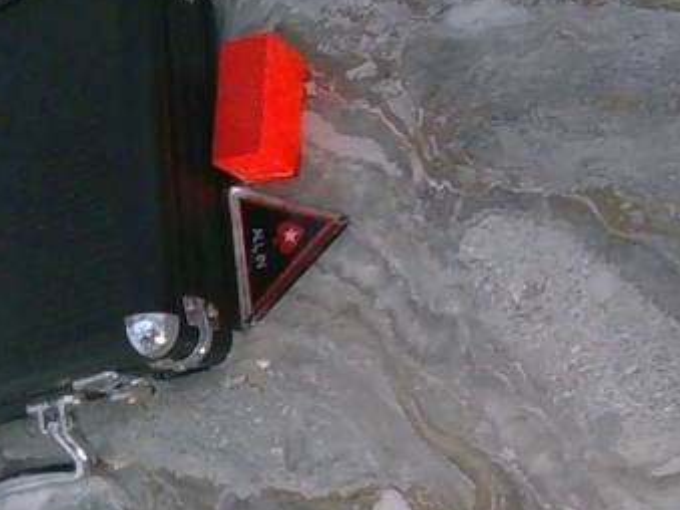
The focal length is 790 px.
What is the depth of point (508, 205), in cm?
32.6
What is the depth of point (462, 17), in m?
0.348
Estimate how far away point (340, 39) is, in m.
0.375
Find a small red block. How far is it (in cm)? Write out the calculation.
Location: (259, 71)
Edges: (254, 182), (264, 34)
Size in the image = sqrt((264 - 254)^2 + (182 - 34)^2) = 148 px
Real size: about 6.7 cm
Distance from the camera = focal length * real size / size in the image = 790 * 6.7 / 148 = 35.8 cm
